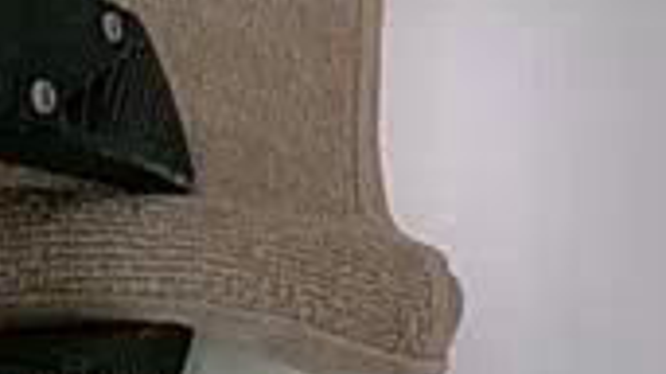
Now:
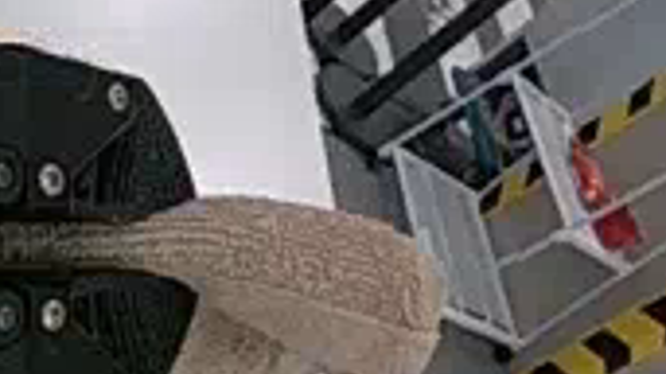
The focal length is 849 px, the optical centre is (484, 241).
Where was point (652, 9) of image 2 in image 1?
out of view
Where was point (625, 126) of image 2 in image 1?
out of view
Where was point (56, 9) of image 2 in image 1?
out of view
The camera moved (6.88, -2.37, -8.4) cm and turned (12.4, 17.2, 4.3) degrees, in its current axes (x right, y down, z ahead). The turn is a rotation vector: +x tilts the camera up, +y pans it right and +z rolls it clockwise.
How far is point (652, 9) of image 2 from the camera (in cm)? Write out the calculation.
In image 1: out of view, so can't triangulate
Depth ≈ 246.2 cm
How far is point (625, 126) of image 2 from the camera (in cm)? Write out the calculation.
In image 1: out of view, so can't triangulate
Depth ≈ 246.8 cm
